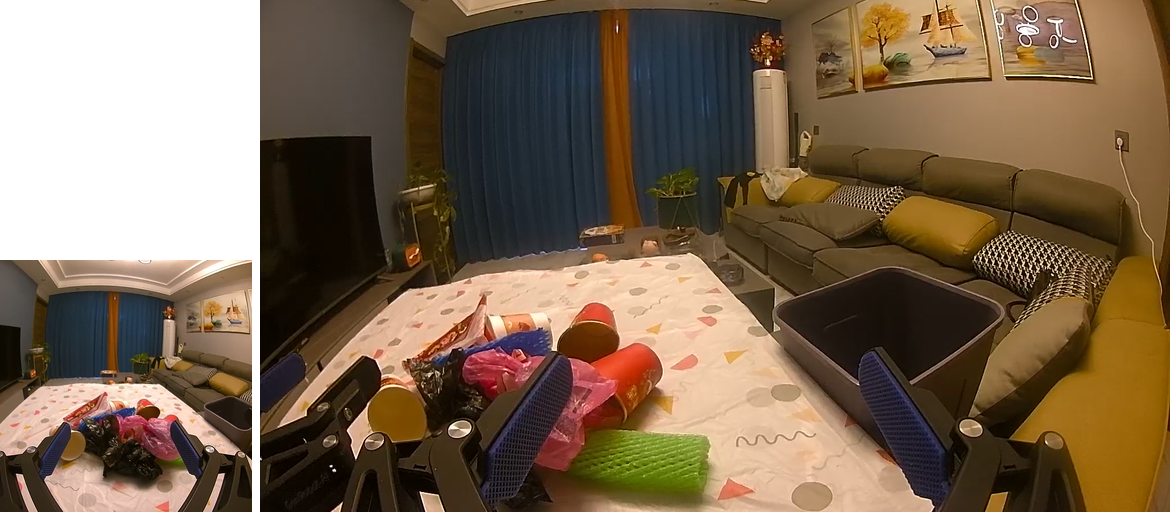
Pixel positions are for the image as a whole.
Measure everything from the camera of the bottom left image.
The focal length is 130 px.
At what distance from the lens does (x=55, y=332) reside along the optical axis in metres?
2.851

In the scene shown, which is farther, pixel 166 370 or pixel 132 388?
pixel 166 370

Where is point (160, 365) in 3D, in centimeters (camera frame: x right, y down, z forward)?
(81.5, -47.8, 292.4)

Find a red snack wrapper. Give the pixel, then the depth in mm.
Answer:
[90,410], 368 mm

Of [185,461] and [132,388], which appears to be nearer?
[185,461]

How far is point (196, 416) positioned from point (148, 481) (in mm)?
355

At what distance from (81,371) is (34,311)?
200.2cm

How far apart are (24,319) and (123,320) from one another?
2.438 meters

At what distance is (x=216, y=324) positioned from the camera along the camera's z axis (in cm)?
190.5

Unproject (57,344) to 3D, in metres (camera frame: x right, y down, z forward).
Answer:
(-1.801, -1.097, 2.954)

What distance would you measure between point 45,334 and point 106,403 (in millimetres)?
3518

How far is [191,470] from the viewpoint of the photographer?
0.215 ft

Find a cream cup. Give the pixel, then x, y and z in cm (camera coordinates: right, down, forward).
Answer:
[73, 445], at (-11.0, 12.6, 23.8)

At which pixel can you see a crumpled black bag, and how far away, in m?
(128, 457), 0.213 m

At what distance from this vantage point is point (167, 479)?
0.666 ft

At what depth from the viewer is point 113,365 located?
3.413 m

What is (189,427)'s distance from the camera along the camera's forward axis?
1.258 ft

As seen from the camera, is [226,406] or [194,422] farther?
[226,406]

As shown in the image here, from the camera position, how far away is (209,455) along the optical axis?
62mm

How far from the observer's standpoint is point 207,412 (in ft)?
1.334

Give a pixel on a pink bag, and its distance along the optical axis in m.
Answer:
[154,435], 0.250 m
